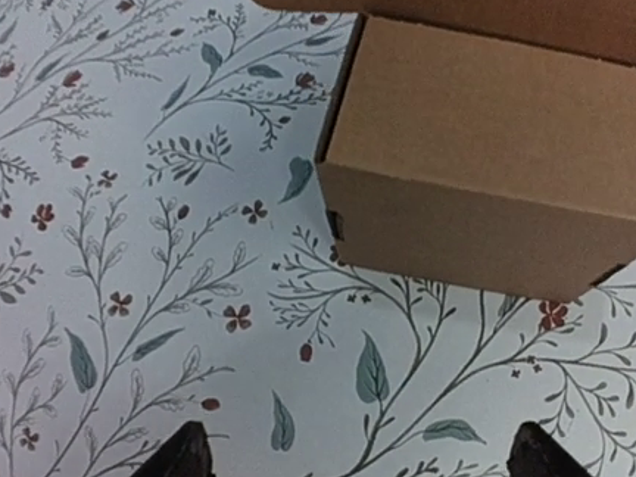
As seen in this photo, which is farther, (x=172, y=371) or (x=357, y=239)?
(x=172, y=371)

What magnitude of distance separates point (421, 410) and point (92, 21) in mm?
343

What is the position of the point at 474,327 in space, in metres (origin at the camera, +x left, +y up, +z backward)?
(-0.070, -0.041, -0.217)

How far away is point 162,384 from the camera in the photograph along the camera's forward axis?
0.221 metres

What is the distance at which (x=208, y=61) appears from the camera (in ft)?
0.976

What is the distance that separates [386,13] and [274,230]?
0.123m

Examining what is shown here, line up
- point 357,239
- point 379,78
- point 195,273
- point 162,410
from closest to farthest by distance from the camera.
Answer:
point 379,78 < point 357,239 < point 162,410 < point 195,273

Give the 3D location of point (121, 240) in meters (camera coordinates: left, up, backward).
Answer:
(0.104, -0.002, -0.253)

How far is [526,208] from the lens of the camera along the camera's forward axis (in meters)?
0.134

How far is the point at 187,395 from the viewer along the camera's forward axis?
0.218 meters

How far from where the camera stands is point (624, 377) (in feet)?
0.651

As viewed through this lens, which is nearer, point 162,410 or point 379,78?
point 379,78

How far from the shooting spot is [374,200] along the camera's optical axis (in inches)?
6.16

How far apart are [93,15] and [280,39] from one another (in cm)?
15.9

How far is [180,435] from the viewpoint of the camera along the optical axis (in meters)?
0.090

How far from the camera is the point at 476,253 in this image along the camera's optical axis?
179 mm

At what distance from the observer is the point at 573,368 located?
204 millimetres

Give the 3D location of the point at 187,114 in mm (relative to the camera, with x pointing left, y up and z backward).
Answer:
(77, 72, -282)

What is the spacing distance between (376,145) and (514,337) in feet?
0.413

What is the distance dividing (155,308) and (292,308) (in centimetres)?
6.8

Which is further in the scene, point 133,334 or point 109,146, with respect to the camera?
point 109,146

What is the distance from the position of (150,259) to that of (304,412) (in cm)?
10.8

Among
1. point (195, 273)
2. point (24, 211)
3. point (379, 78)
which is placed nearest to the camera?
point (379, 78)
